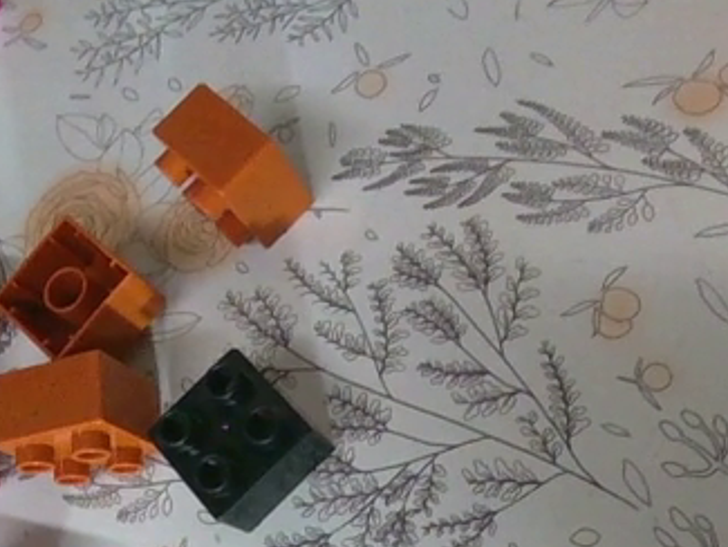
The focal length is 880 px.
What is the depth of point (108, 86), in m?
0.282
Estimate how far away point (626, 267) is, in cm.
21.6
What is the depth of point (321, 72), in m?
0.259
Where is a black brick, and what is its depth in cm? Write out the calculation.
Pixel: (243, 436)
Endpoints: (185, 392), (286, 494)
Span in pixels = sqrt((286 - 185)^2 + (494 - 392)^2) = 144 px
Real span ≈ 3.5 cm
Depth = focal length * real span / span in pixels = 880 * 3.5 / 144 = 21.4 cm
